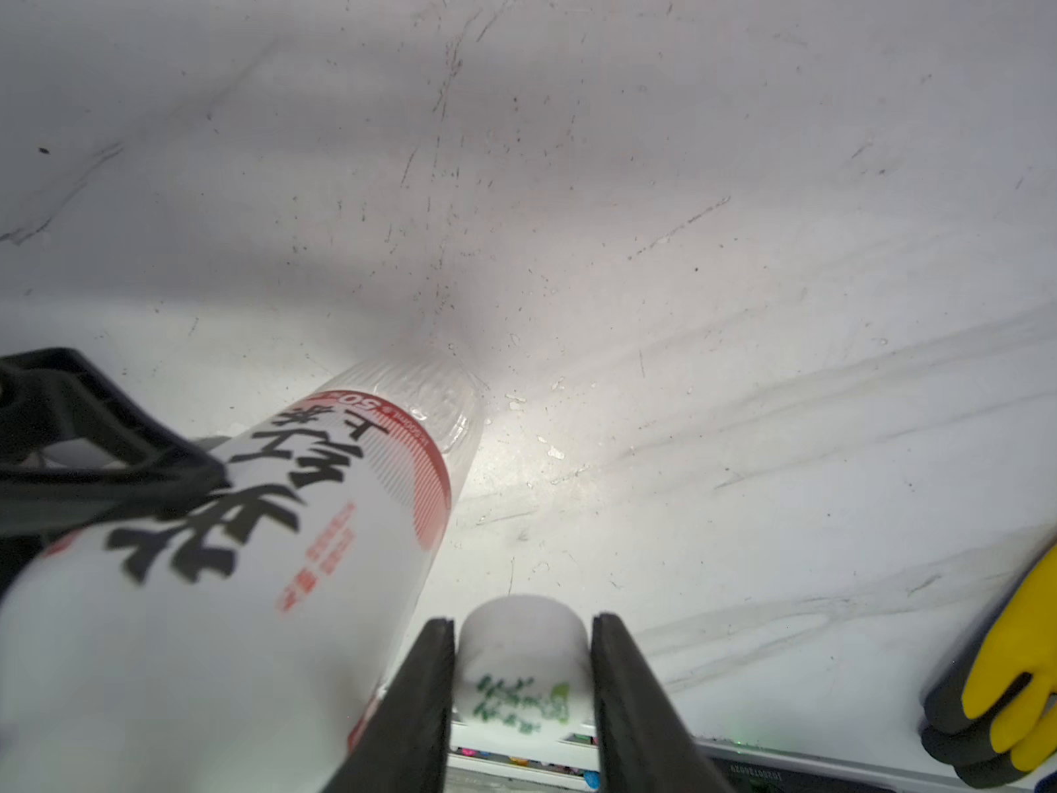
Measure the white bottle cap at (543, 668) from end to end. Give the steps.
Real size: about 2.6 cm
Edges: (456, 665), (591, 671)
Apparent size = sqrt((591 - 456)^2 + (671 - 665)^2) = 135 px
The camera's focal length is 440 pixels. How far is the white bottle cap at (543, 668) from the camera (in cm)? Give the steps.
Distance = focal length * real size / apparent size = 440 * 2.6 / 135 = 8.5 cm
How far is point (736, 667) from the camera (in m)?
0.291
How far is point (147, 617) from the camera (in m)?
0.072
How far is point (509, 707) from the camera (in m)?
0.084
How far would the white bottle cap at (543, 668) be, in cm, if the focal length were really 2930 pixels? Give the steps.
Distance = focal length * real size / apparent size = 2930 * 2.6 / 135 = 56.4 cm
